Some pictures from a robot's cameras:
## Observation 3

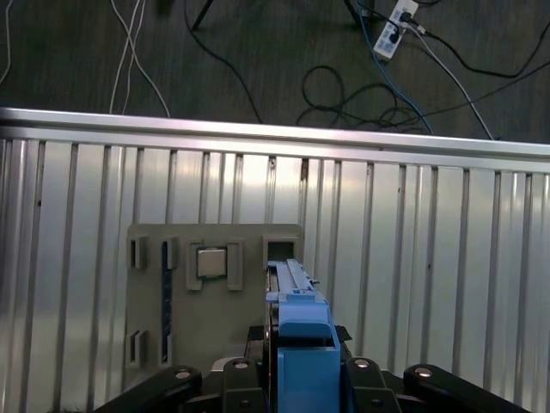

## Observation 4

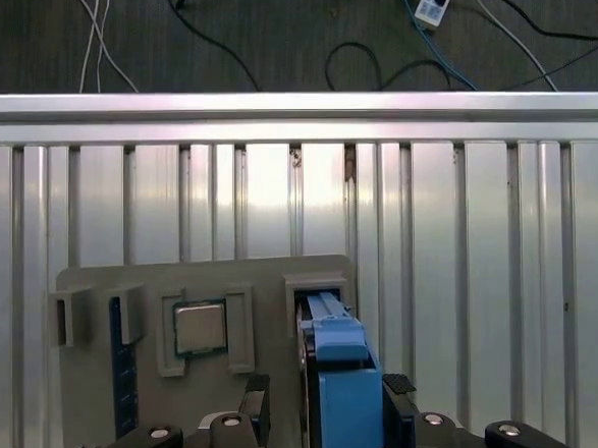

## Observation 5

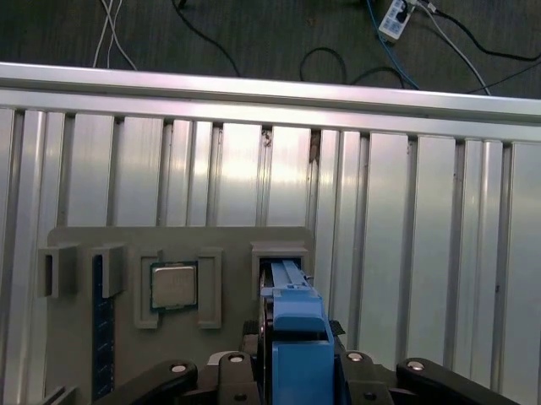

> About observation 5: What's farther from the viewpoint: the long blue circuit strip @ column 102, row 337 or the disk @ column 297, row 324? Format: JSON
{"estimate": "long blue circuit strip"}
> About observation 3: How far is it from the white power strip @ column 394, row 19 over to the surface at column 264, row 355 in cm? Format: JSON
{"estimate_cm": 141.3}
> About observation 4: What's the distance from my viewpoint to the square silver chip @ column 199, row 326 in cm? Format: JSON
{"estimate_cm": 26.9}
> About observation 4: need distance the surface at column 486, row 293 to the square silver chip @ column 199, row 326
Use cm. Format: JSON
{"estimate_cm": 20.6}
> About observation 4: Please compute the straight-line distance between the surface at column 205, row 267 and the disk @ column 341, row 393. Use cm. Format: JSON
{"estimate_cm": 17.2}
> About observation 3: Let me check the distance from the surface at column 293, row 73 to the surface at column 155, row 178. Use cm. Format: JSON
{"estimate_cm": 99.8}
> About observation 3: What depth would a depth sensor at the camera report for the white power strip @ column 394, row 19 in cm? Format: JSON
{"estimate_cm": 123.5}
